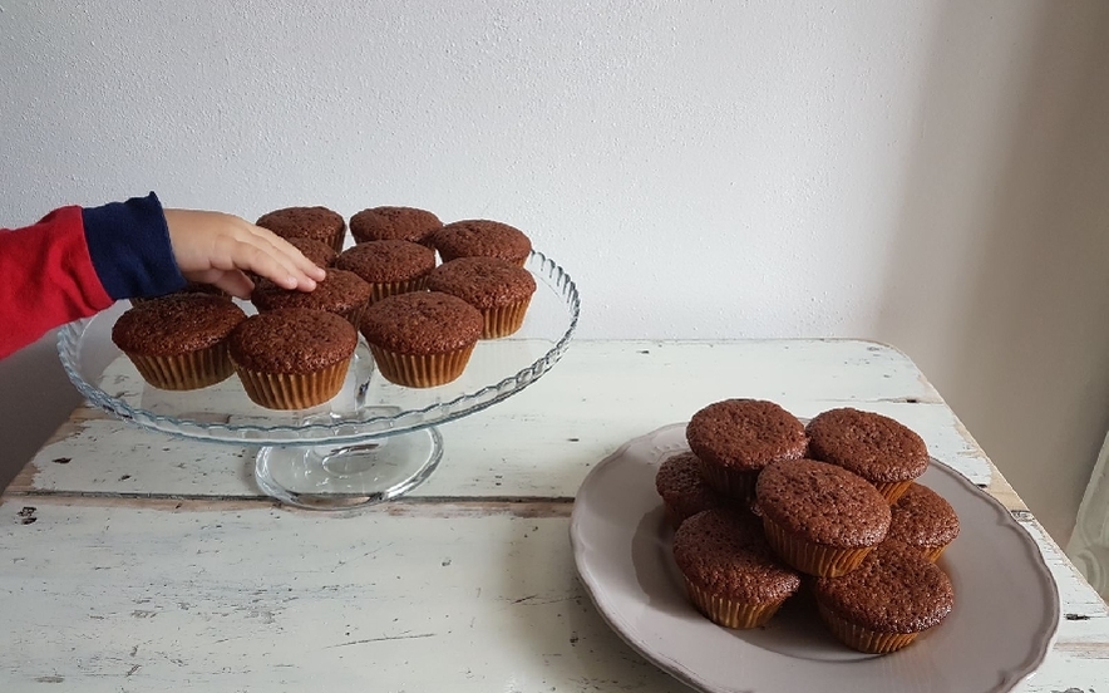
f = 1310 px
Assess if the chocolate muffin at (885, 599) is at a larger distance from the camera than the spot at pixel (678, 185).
no

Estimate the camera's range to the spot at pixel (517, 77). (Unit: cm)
roughly 93.1 cm

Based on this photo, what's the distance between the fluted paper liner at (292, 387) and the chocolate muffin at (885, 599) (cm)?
roughly 35.0 cm

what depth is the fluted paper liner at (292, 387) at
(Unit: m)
roughly 0.761 m

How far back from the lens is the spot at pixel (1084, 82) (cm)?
roughly 93.3 cm

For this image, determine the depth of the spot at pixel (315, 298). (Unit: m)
roughly 0.787 m

